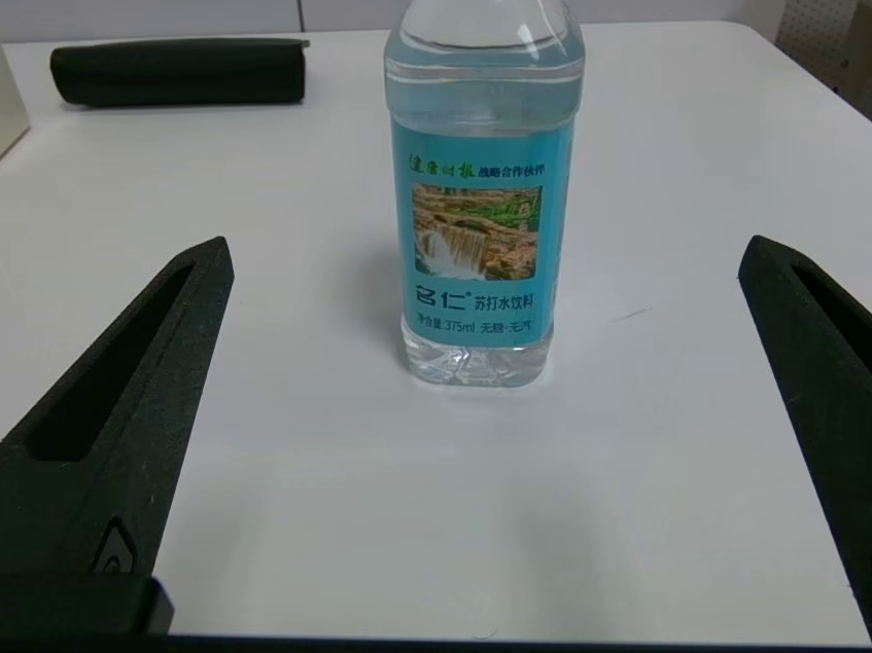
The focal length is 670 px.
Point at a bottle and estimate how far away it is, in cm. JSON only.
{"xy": [487, 47], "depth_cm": 18.3}
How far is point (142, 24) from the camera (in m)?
0.616
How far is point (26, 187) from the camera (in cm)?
39.8
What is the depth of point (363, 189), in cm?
38.5
